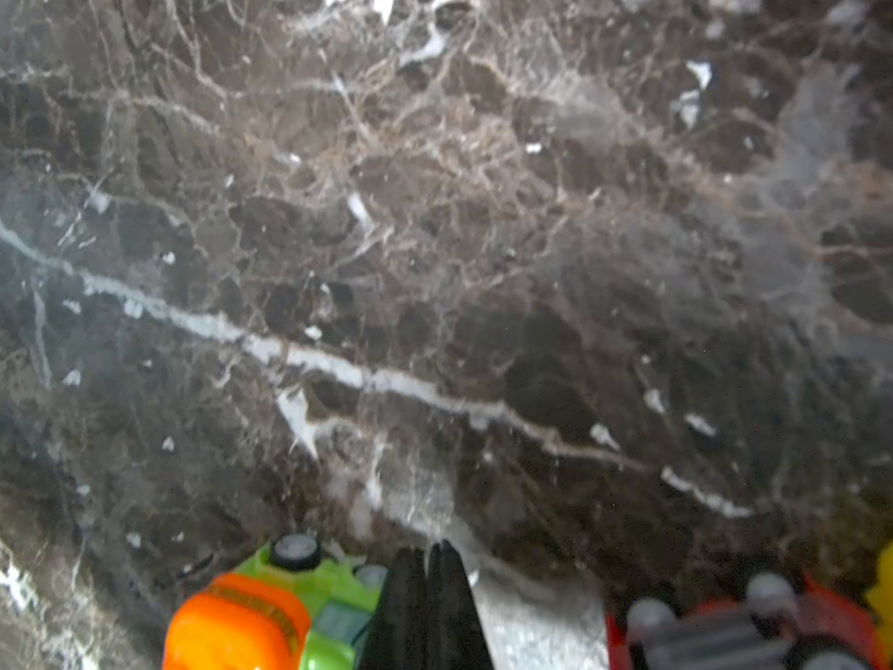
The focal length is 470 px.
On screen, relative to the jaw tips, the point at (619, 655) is lower.
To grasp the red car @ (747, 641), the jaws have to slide right.
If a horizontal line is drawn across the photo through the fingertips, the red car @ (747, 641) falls below it.
